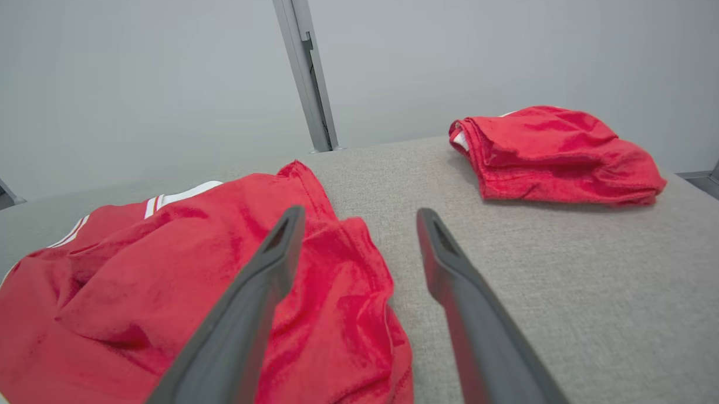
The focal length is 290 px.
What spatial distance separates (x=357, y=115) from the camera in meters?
0.682

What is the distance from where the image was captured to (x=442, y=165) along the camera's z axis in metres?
0.331

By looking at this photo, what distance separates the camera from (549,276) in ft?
0.620

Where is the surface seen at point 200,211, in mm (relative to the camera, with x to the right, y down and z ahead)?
(-152, 9, 275)

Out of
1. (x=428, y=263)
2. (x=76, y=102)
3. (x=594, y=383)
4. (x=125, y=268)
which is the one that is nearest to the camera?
(x=428, y=263)

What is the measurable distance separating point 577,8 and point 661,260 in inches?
23.34

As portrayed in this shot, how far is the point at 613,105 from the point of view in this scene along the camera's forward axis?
63.5cm

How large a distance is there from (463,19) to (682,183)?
474 millimetres

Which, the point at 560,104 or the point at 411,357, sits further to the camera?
the point at 560,104

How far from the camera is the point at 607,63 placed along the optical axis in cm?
58.7

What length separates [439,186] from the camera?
0.957ft

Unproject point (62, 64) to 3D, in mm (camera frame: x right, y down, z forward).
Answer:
(-689, -319, 635)

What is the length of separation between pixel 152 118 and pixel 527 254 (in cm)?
84.3

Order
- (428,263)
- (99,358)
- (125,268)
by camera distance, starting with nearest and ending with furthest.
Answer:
1. (428,263)
2. (99,358)
3. (125,268)

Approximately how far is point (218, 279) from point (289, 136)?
55.6cm

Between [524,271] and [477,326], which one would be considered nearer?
[477,326]

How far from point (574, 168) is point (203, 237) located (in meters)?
0.318

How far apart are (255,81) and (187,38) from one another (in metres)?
0.158

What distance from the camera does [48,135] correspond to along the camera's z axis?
2.427 feet

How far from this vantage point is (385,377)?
0.138 metres

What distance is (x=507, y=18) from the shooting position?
55.5 centimetres

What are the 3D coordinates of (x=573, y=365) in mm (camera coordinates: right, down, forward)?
(114, 87, 147)

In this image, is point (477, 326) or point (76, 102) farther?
point (76, 102)
